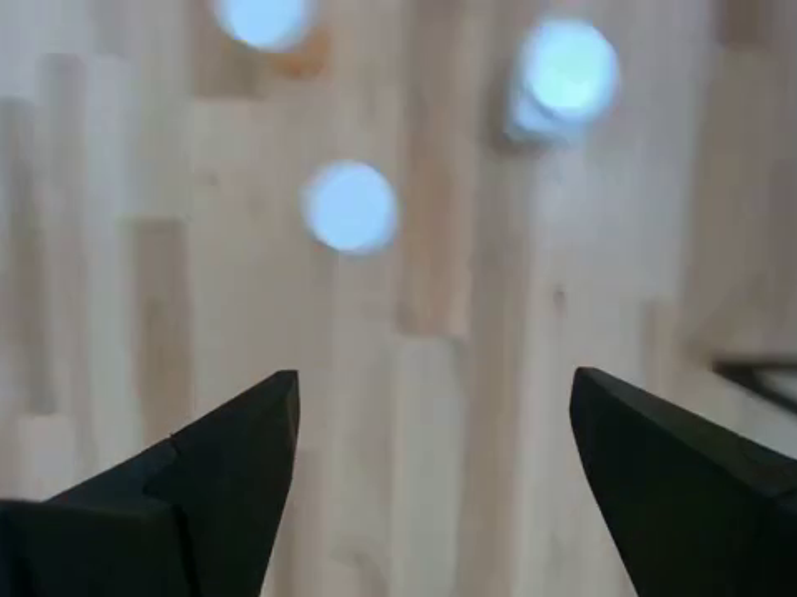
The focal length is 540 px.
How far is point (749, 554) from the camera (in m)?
0.06
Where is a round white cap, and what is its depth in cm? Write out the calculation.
Position in the image: (570, 57)
Opposite edges: (525, 71), (618, 71)
Span in pixels = 618 - 525 = 93 px
Physical span ~ 4.0 cm
Depth = focal length * physical span / span in pixels = 540 * 4.0 / 93 = 23.2 cm
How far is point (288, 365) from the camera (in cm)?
35.7
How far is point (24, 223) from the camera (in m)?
0.35
